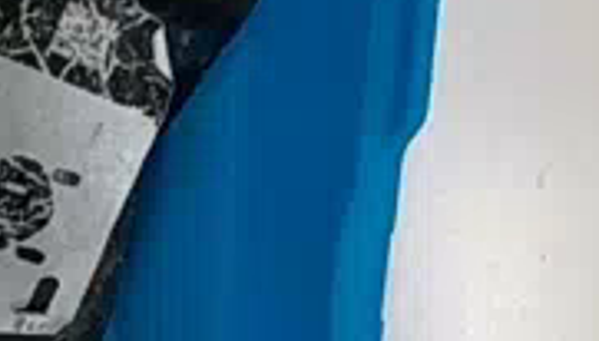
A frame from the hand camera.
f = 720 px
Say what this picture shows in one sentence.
A close-up shows a smooth blue object between a black and pale grey patterned item on the left and a plain off-white surface on the right.
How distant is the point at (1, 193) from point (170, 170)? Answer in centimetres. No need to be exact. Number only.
7
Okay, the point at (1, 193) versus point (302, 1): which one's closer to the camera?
point at (1, 193)
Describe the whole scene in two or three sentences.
A glossy blue shape with a lighter right edge runs from the top to the bottom of the view. To its left is a dark item with pale cracked-looking lines and a light grey panel bearing black marks. To its right is a plain off-white surface.
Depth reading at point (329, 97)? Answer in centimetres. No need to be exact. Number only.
19
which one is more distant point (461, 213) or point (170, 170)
point (461, 213)
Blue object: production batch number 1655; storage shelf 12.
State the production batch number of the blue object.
The blue object's production batch number is 1655.
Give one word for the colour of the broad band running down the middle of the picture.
Blue
